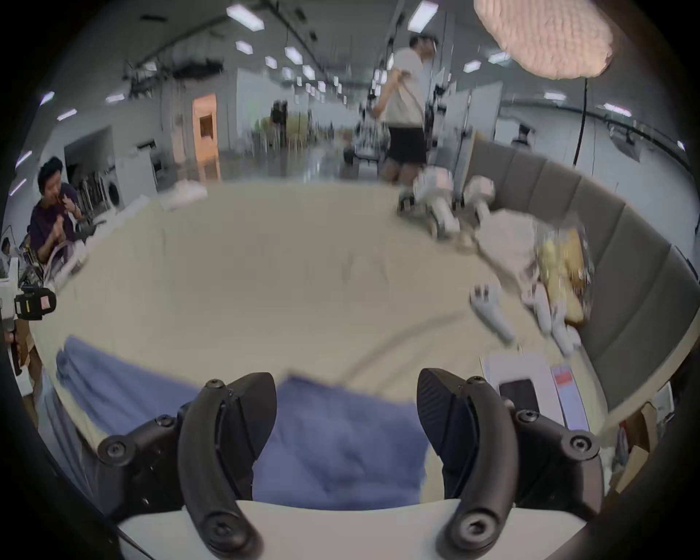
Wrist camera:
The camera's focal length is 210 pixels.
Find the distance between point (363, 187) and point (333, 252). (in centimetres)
Just about 56.7 cm.
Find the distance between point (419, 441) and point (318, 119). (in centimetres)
Just about 701.7 cm.
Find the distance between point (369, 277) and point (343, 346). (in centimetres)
Just about 16.3 cm.
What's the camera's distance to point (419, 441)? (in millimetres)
Its depth is about 183 mm.
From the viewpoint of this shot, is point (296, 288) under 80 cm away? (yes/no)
yes
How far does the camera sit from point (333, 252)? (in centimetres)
Maybe 45.8 cm.
